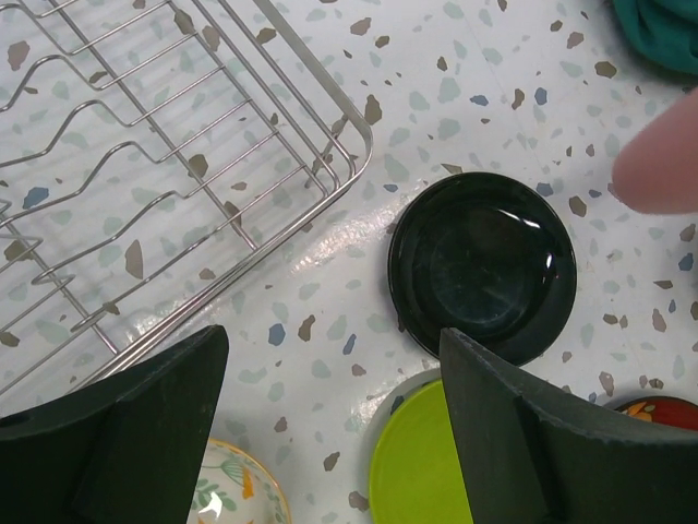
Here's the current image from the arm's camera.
From the viewpoint of the camera, is the black plate at pixel (481, 257) to the right or left of the green cloth at pixel (660, 27)? -> left
Toward the green cloth at pixel (660, 27), does the black plate at pixel (481, 257) need to move up or down in the image? -> up
